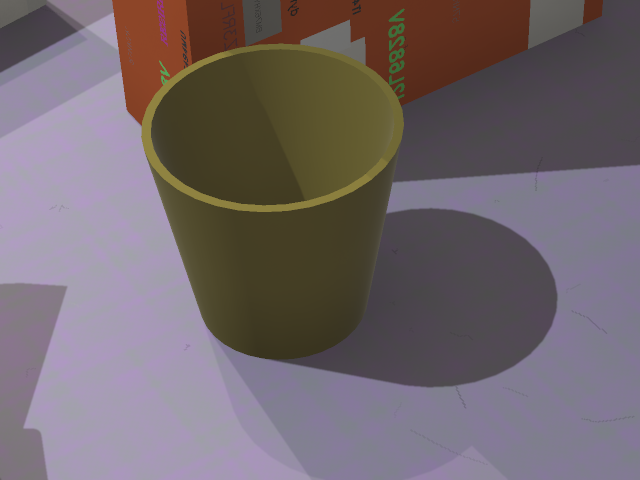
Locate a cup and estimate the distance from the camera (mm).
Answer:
[276,155], 628 mm

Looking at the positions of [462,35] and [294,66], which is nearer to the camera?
[294,66]

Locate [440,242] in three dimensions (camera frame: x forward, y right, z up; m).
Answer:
(0.648, 0.042, -0.001)

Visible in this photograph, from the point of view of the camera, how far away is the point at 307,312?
59.1cm

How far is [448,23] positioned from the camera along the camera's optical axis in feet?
2.265

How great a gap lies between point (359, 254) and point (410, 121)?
12.5 cm

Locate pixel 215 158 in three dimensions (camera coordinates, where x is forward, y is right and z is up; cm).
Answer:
(61.9, -3.5, 2.7)

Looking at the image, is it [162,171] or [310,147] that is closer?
[162,171]

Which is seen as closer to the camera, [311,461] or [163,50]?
[311,461]

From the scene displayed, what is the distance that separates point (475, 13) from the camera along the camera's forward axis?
0.696 metres

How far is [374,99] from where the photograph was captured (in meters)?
0.594

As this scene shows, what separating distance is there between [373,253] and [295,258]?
0.124 feet

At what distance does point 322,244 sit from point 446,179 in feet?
0.387

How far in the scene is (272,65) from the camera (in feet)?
1.997

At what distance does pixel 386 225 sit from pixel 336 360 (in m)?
0.067

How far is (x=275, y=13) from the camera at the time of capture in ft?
2.091

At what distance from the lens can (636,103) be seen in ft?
2.298

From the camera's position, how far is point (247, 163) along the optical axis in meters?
0.627
